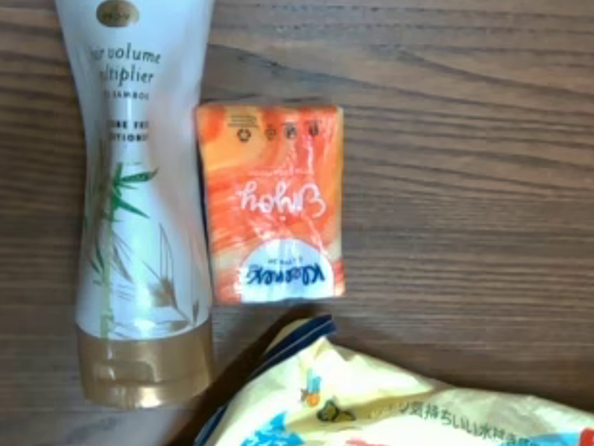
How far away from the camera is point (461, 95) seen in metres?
0.258

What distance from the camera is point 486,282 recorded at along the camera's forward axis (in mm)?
284

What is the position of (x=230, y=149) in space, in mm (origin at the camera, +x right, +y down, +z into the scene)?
(-23, -25, 225)

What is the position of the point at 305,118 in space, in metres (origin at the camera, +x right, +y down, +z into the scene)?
(0.004, -0.036, 0.226)

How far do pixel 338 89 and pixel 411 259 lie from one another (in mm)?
81

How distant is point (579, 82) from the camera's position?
26.2 cm

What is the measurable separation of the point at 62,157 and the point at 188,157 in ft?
0.184

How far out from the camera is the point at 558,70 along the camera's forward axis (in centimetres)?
26.0

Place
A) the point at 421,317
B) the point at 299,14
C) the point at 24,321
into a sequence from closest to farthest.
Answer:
the point at 299,14, the point at 24,321, the point at 421,317

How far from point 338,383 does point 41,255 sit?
131 mm

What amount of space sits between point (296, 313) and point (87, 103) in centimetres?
12.0

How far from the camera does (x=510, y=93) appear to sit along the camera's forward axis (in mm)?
260

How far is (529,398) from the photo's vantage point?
286 millimetres

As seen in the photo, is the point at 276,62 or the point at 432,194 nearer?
the point at 276,62

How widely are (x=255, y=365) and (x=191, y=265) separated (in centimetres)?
8.1

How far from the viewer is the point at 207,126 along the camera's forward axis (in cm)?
22.5

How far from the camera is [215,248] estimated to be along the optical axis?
236 millimetres

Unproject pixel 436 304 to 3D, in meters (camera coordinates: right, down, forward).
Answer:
(0.065, 0.038, 0.284)

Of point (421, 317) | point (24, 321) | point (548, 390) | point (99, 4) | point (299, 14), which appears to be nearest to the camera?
point (99, 4)

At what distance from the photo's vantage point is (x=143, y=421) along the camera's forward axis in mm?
282

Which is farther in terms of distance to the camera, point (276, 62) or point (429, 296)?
point (429, 296)

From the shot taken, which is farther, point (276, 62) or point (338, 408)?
point (338, 408)

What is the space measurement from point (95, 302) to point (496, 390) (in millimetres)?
197
